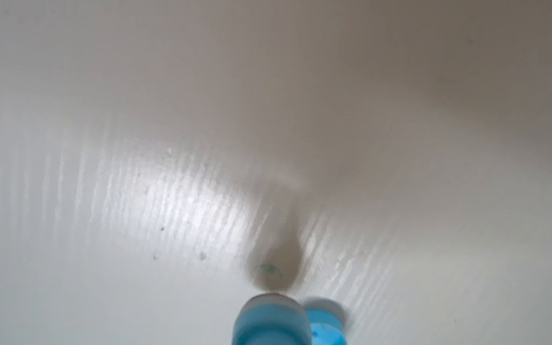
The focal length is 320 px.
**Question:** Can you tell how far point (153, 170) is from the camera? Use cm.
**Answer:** 9.8 cm

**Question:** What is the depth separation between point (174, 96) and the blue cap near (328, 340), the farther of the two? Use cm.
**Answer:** 3.5 cm

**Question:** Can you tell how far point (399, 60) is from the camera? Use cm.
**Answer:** 9.0 cm

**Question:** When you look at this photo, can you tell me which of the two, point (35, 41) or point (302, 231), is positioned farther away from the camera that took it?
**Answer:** point (302, 231)

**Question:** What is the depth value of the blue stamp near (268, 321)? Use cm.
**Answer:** 9.3 cm

